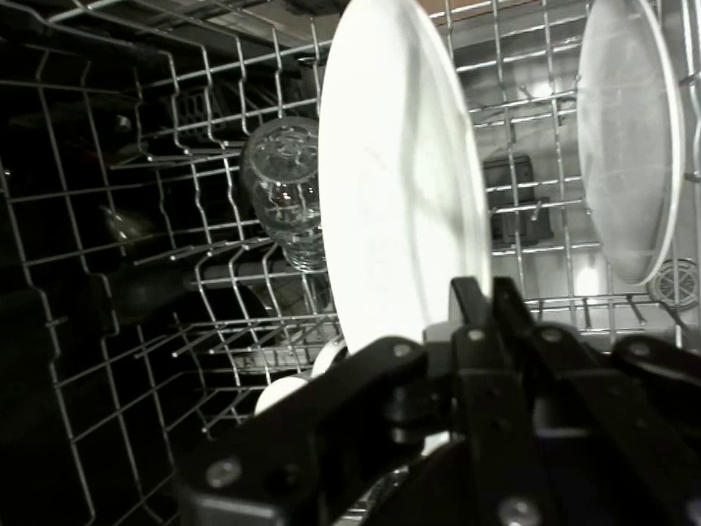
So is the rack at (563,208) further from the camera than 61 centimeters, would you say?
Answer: No.
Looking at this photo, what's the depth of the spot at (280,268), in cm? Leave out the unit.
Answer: 55.8
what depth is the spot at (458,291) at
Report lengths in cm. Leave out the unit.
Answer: 15.6
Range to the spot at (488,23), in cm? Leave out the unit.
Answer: 46.7
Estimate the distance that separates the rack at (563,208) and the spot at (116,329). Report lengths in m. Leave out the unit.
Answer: 0.447
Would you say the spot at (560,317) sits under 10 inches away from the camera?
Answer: No.
